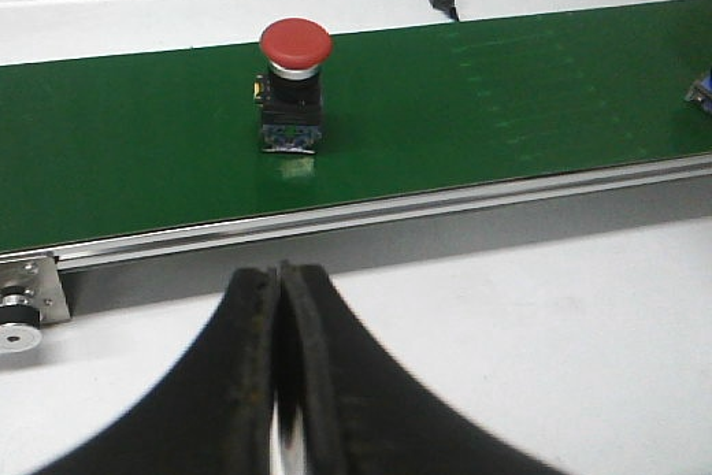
To carry the red button at (293, 44) over to the green conveyor belt at (4, 159), should the arm head toward the right side of the frame? no
To slide the red button at (293, 44) toward the green conveyor belt at (4, 159), which way do I push it, left or right, from the camera's view? left
